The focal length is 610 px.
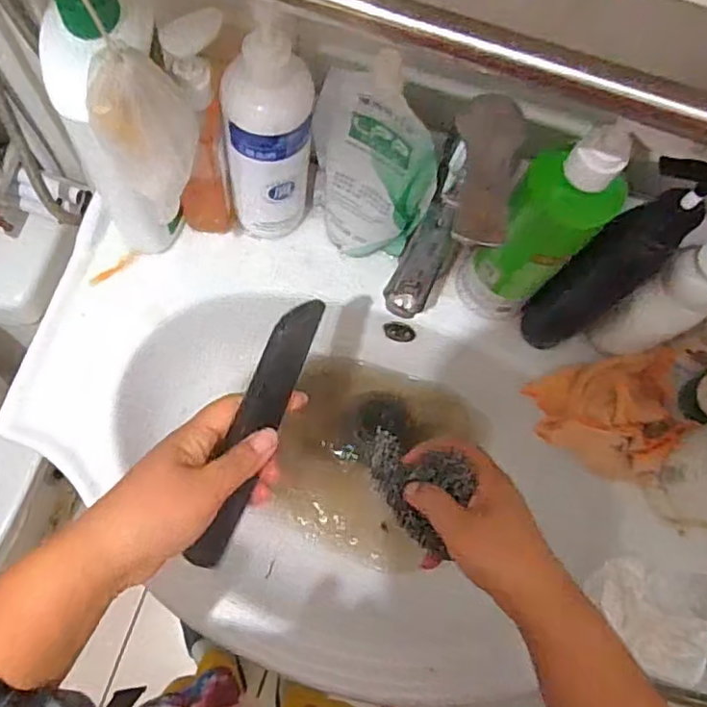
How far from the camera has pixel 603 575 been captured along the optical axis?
500 millimetres

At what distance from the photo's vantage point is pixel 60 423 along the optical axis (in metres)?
0.499

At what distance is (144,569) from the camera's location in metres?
0.317

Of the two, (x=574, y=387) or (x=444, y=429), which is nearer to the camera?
(x=574, y=387)

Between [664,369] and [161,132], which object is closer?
[161,132]

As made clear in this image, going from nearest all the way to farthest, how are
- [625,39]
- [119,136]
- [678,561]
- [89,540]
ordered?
[89,540], [119,136], [625,39], [678,561]

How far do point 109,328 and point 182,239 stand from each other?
0.363ft

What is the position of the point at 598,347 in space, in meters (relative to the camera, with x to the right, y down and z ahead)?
(0.205, -0.002, 0.550)

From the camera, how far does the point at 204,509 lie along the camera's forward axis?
0.327 metres

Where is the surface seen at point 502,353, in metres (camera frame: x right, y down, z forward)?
(0.134, 0.003, 0.585)

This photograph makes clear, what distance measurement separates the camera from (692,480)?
1.554ft

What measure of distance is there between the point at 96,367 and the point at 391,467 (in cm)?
27.4

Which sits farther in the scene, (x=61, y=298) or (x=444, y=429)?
(x=444, y=429)

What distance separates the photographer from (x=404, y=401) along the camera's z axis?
25.18 inches

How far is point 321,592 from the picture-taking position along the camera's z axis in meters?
0.544

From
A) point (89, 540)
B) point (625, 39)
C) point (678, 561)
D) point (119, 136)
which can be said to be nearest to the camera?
point (89, 540)

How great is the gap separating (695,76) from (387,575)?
0.437 m

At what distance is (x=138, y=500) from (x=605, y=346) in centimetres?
40.8

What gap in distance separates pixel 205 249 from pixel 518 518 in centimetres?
36.2

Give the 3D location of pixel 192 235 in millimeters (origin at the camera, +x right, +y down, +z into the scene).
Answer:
(-154, -110, 571)

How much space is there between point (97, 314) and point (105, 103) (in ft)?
0.765

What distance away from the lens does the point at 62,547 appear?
29.4cm

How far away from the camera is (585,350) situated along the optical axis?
1.837ft
